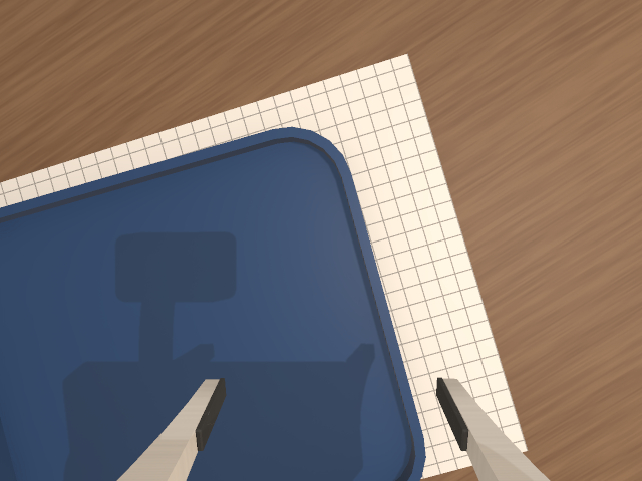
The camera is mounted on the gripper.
Prompt: Work out how far the surface at (x=102, y=286) is from the tray located at (x=197, y=307). (Unit: meters) Reply in plain English.
Response: Around 0.054m.

Prompt: camera to the tray located at (x=197, y=307) distance pls
(Unit: meters) Reply in plain English.
Response: It's 0.205m away.

Prompt: Straight-line distance, the surface at (x=489, y=353) to the surface at (x=389, y=283) (meters)? Reply in plain English.
Response: They're about 0.064m apart.

Prompt: How far away does the surface at (x=102, y=286) sit from the point where this was shot (meters)? Reply in plain English.
Response: Around 0.208m.

Prompt: What's the depth to the surface at (x=489, y=353) (meters)? Reply in plain English.
Response: 0.202m from the camera.

Prompt: i need the depth for the surface at (x=181, y=89)
(Unit: meters) Reply in plain English.
Response: About 0.210m from the camera.

Prompt: Based on this photo, what's the distance between the surface at (x=586, y=239) and the surface at (x=181, y=89) (meters)? Reply in plain English.
Response: About 0.233m, straight-line.

